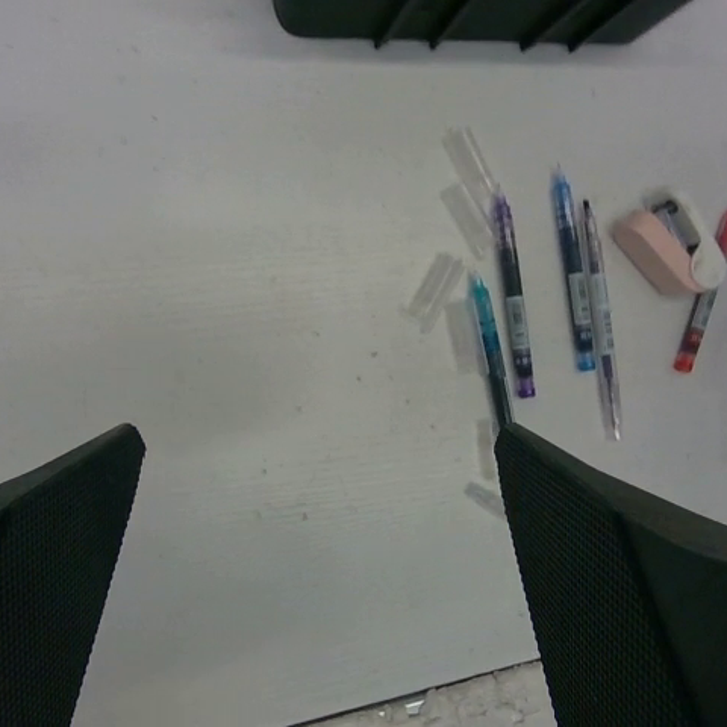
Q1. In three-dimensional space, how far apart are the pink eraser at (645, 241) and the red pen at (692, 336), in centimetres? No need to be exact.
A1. 7 centimetres

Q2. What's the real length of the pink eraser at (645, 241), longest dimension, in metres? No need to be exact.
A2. 0.06 metres

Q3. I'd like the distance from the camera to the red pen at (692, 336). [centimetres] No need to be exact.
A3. 37 centimetres

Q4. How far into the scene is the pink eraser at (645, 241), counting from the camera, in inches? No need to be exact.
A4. 13 inches

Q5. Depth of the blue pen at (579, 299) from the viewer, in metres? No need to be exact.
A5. 0.34 metres

